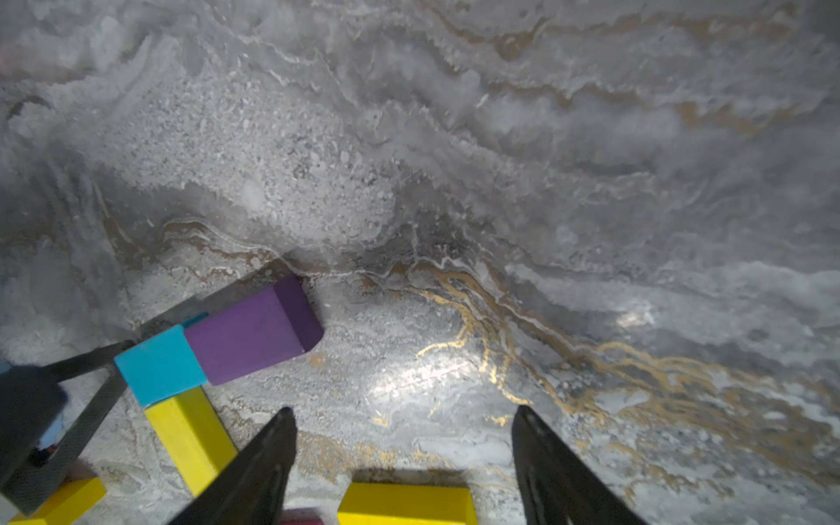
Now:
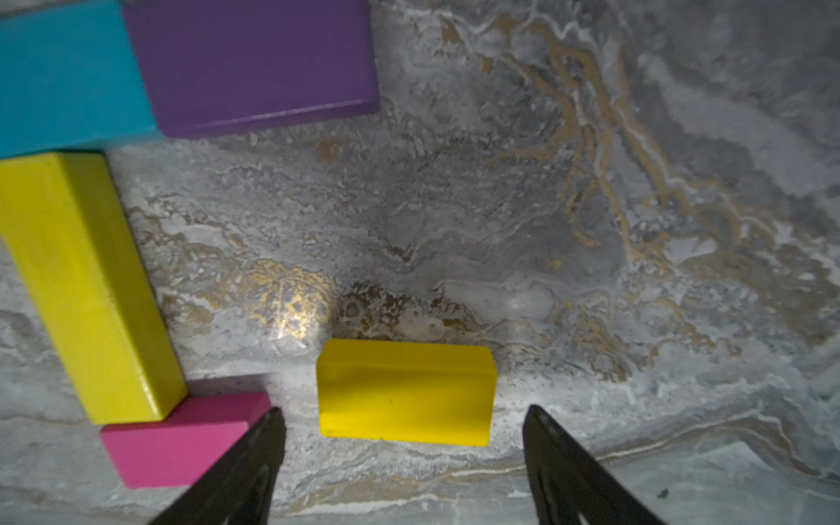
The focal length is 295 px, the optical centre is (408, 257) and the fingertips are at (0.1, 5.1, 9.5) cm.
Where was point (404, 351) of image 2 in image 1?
[399, 497]
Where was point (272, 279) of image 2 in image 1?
[305, 443]
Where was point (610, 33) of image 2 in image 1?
[476, 257]
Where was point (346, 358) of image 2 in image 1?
[356, 507]
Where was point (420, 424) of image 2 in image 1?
out of view
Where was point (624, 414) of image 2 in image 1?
out of view
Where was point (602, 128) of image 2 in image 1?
[497, 319]
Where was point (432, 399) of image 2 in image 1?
out of view
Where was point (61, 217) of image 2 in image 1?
[181, 429]
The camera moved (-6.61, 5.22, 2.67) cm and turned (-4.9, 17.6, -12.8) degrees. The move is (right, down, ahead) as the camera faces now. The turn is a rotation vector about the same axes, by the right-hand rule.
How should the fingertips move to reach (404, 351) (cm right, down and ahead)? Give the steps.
Same point in image 1: (399, 497)
Lens distortion: small
Without the rotation = (399, 497) rotated by (4.9, -17.6, 12.8) degrees = (256, 458)
Shift in x = 256 - 404 = -148 px
Pixels from centre = 256 - 408 = -152 px
Depth = (focal length * move right - pixels from centre * move ahead) / shift = (295 * (-6.61) - (-152) * 2.67) / (-148) = (-1949.95 - (-405.84)) / (-148) = -1544.11 / (-148) = 10.4 cm
Right of the camera ≈ -0.1 cm
Down from the camera ≈ 3.1 cm
Offset = (right, down, depth) - fingertips = (-0.1, 3.1, 10.4) - (0.1, 5.1, 9.5) = (-0.2, -2.0, 0.9) cm
If I closed now, would that point be between the fingertips? no
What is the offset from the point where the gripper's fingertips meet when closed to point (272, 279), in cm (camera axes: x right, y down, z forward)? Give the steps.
Same point in image 1: (305, 443)
Lens distortion: small
Without the rotation = (305, 443) rotated by (4.9, -17.6, 12.8) degrees = (151, 400)
Shift in x = 151 - 272 = -121 px
Pixels from centre = 151 - 408 = -257 px
Depth = (focal length * move right - pixels from centre * move ahead) / shift = (295 * (-6.61) - (-257) * 2.67) / (-121) = (-1949.95 - (-686.19)) / (-121) = -1263.76 / (-121) = 10.4 cm
Right of the camera = (x - centre x) * depth / focal length = (272 - 408) * 10.4 / 295 = -4.8 cm
Down from the camera = (y - centre y) * depth / focal length = (279 - 257) * 10.4 / 295 = 0.8 cm
Offset = (right, down, depth) - fingertips = (-4.8, 0.8, 10.4) - (0.1, 5.1, 9.5) = (-4.9, -4.3, 0.9) cm
If I closed now, would that point be between the fingertips? no
